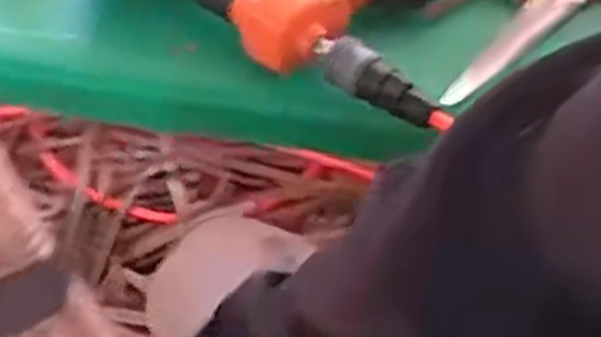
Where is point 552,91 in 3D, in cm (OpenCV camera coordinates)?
(7.8, -2.4, 34.3)

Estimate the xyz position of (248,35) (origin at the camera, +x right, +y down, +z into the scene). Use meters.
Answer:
(-0.031, -0.080, 0.649)

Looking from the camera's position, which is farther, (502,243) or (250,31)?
(250,31)

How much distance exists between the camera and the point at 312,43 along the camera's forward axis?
633 millimetres

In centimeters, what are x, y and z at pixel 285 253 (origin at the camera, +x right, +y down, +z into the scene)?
(-0.9, 5.0, 63.8)

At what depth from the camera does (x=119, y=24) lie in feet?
2.23

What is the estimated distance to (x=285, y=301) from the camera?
1.193 feet

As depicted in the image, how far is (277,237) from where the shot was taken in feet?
2.10

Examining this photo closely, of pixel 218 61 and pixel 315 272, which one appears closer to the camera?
pixel 315 272

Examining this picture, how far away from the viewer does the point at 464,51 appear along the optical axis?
2.266 ft

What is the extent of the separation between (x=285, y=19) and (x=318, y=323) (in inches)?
12.74

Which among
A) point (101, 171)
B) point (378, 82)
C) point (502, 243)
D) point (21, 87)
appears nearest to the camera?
point (502, 243)

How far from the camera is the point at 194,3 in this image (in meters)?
0.67

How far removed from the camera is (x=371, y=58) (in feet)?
1.98

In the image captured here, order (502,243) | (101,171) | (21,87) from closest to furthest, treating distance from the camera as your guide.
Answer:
(502,243) < (21,87) < (101,171)

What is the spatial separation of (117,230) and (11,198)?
0.71 m

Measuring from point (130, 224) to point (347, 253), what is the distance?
0.83 m

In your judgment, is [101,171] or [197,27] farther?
[101,171]

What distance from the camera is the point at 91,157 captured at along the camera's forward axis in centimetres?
122.5

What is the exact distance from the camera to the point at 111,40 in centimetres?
67.7

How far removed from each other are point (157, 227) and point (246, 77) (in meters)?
0.54

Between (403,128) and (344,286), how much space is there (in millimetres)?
275
